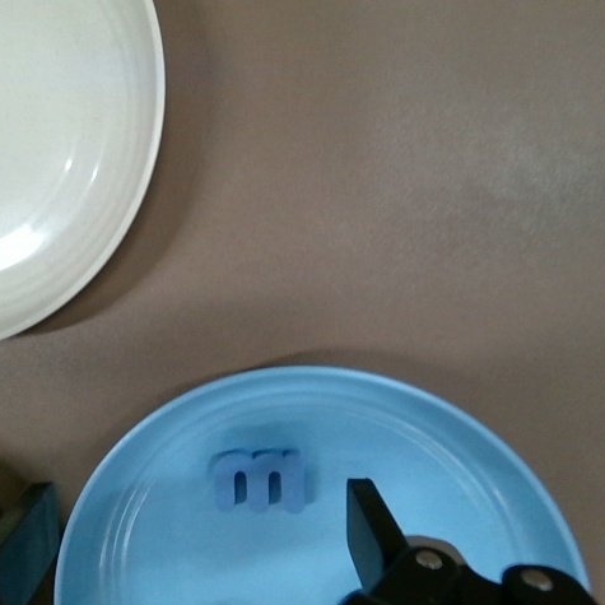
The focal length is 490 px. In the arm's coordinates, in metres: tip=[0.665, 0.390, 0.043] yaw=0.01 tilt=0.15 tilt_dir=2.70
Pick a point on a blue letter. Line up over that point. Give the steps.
Blue letter: pixel (261, 479)
Where the gripper would land: (221, 449)
Error right in the picture ~ 0.017 m
Error up in the picture ~ -0.011 m
Picture right, in the arm's axes = (cos(yaw), sin(yaw)) = (cos(0.01), sin(0.01)) = (1.000, 0.010)
Picture up, in the arm's axes = (-sin(yaw), cos(yaw)) = (-0.010, 1.000)
Move = error right * picture right + error up * picture up = 0.017 * (1.000, 0.010) + (-0.011) * (-0.010, 1.000) = (0.017, -0.011) m
Goal = tip + move = (0.665, 0.390) + (0.017, -0.011) = (0.682, 0.379) m
Length of the move = sqrt(0.017**2 + (-0.011)**2) = 0.02025 m
Lined up before moving (within 0.02 m)? 0.02025 >= 0.02, so no
